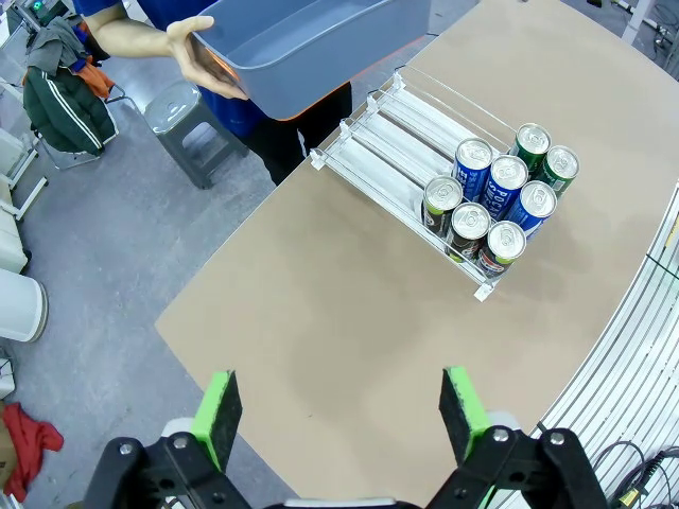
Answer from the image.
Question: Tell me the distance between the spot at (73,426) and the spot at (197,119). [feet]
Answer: The distance is about 5.7 feet.

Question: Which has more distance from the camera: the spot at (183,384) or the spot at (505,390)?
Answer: The spot at (183,384) is the more distant one.

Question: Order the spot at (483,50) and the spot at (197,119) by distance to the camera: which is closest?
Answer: The spot at (483,50).

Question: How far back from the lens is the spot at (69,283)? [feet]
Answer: Looks like 5.9 feet.

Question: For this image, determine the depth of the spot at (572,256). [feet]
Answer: It's roughly 1.8 feet from the lens.

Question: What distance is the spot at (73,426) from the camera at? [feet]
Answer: It's 5.1 feet away.

